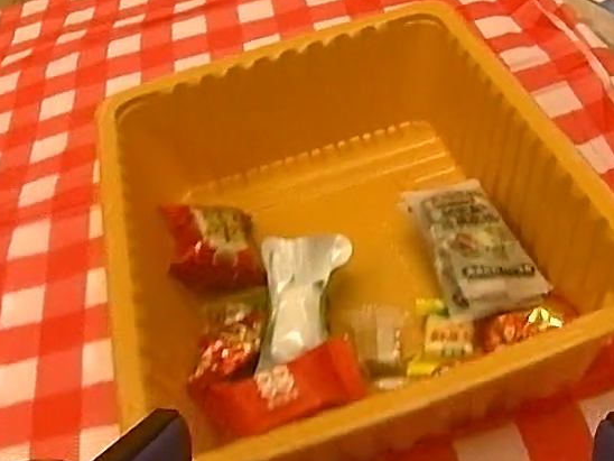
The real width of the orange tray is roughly 21.1 cm.
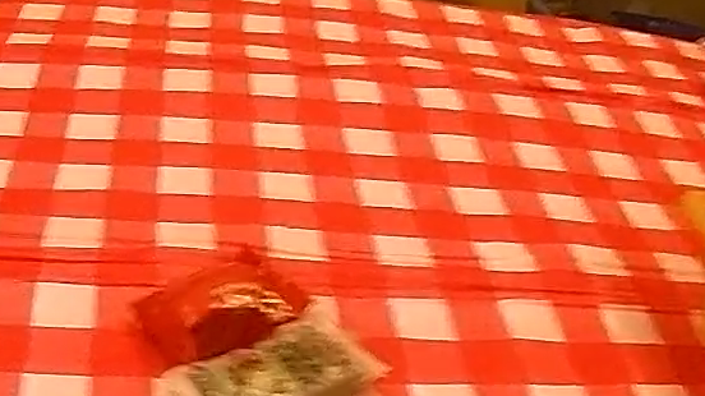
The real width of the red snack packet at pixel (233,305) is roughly 3.8 cm.
